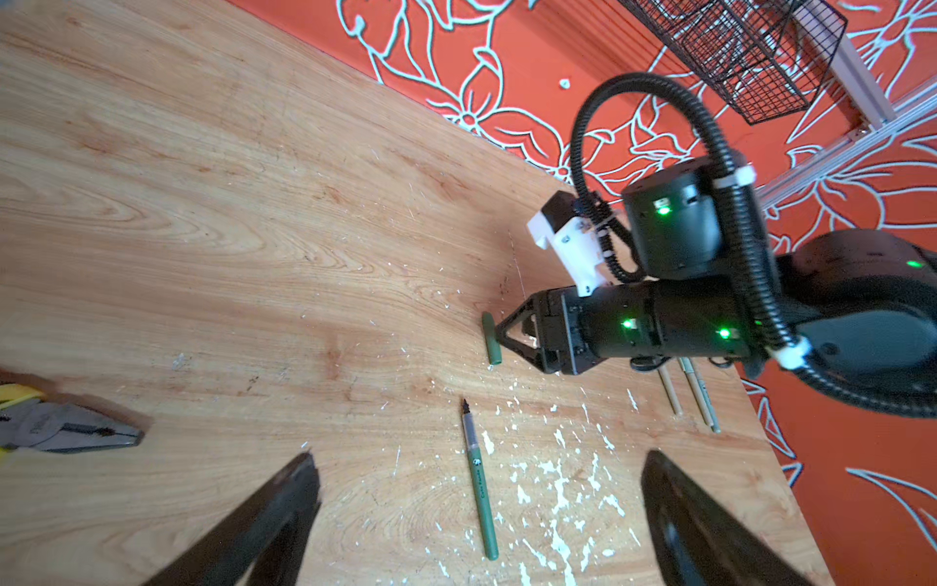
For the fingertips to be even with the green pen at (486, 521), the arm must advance 11 cm.
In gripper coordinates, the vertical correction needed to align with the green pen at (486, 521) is 21 cm down.
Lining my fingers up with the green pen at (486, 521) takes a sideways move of 1 cm right.
